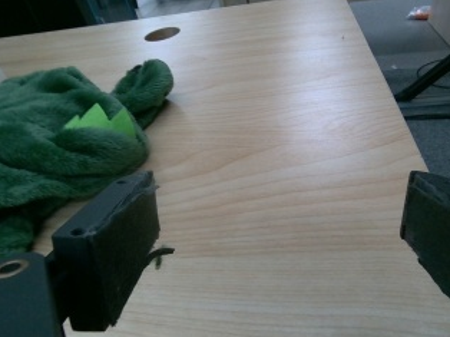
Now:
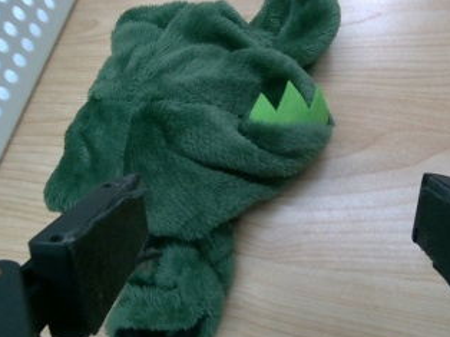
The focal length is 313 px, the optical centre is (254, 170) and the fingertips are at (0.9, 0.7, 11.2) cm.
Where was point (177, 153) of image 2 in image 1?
out of view
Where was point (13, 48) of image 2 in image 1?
out of view
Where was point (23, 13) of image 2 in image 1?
out of view
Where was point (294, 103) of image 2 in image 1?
[95, 116]
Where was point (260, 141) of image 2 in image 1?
[60, 141]
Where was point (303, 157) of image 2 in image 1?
[97, 154]
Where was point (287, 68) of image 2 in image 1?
[101, 98]
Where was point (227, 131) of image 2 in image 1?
[34, 136]
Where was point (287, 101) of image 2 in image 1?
[89, 114]
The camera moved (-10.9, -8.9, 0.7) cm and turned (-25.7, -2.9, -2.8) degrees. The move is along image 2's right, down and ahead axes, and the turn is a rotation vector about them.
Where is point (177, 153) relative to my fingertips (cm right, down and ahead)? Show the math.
Same point in image 1: out of view, so can't triangulate
Depth ~ 16.2 cm
Right of the camera = (x - centre x) * depth / focal length = (177 - 254) * 16.2 / 313 = -4.0 cm
Down from the camera = (y - centre y) * depth / focal length = (153 - 170) * 16.2 / 313 = -0.9 cm
Offset = (right, down, depth) - fingertips = (-4.0, -0.9, 16.2) - (0.9, 0.7, 11.2) = (-4.9, -1.6, 5.0) cm
Would closing now pinch that exact spot? no
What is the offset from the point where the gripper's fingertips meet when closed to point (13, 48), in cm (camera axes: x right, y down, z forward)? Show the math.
Same point in image 1: out of view, so can't triangulate
Depth ~ 23.1 cm
Right of the camera ~ -18.0 cm
Down from the camera ~ -9.1 cm
Offset = (right, down, depth) - fingertips = (-18.0, -9.1, 23.1) - (0.9, 0.7, 11.2) = (-18.9, -9.8, 11.9) cm
Would closing now pinch that exact spot? no
